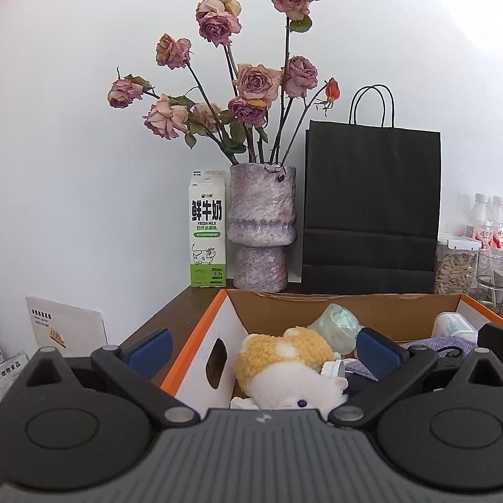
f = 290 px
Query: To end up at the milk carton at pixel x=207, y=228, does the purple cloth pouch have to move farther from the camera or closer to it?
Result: farther
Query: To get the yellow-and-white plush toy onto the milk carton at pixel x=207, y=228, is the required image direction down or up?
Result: up
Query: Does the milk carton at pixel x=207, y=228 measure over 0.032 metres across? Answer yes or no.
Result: yes
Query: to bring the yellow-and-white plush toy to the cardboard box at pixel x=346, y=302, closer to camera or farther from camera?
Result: farther
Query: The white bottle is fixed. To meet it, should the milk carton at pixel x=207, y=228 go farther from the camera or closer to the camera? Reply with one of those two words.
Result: closer
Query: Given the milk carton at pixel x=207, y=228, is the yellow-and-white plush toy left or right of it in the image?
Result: right
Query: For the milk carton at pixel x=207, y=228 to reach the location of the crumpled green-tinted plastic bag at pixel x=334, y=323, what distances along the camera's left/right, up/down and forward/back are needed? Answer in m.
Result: 0.186 metres right, 0.129 metres down, 0.251 metres back
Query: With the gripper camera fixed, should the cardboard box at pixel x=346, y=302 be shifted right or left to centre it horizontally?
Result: left
